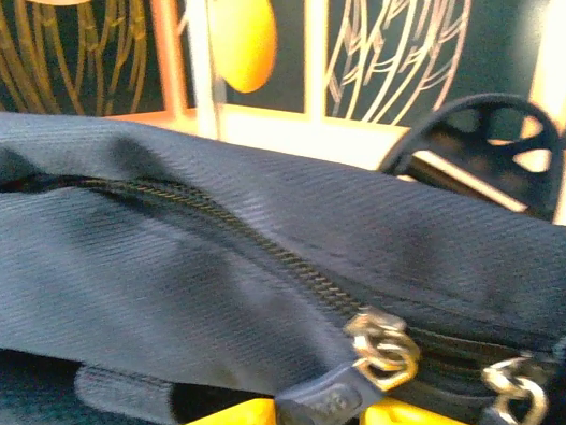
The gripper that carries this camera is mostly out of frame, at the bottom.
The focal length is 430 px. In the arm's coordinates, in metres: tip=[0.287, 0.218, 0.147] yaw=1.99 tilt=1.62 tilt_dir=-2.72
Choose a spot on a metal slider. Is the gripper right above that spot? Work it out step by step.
Metal slider: pixel (382, 355)
Going straight down, the gripper lands at: (316, 419)
Offset right in the image ≈ 0.012 m
Offset up in the image ≈ -0.005 m (measured in the arm's xy plane; from this camera angle, the point appears above the landing spot)
Image right, in the arm's axes = (cos(yaw), sin(yaw)) = (cos(1.99), sin(1.99)) = (-0.407, 0.913)
Image up, in the arm's axes = (-sin(yaw), cos(yaw)) = (-0.913, -0.407)
Move = offset right × image right + offset up × image up = 0.012 × (-0.407, 0.913) + (-0.005) × (-0.913, -0.407) = (0.000, 0.013) m
Goal = tip + move = (0.287, 0.218) + (0.000, 0.013) = (0.287, 0.231) m
Length of the move = √(0.000² + 0.013²) = 0.013 m
Lined up (within 0.02 m)? 0.013 < 0.02, so yes
